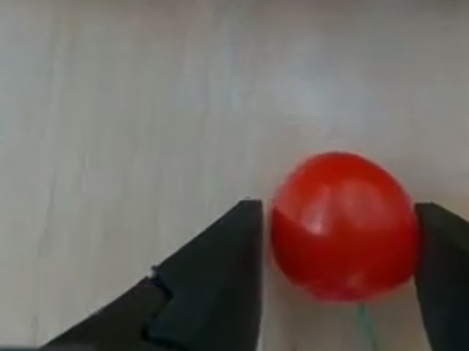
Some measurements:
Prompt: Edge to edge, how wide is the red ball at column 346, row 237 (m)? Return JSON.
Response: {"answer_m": 0.024}

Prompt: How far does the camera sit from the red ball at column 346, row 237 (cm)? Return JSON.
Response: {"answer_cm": 9.3}

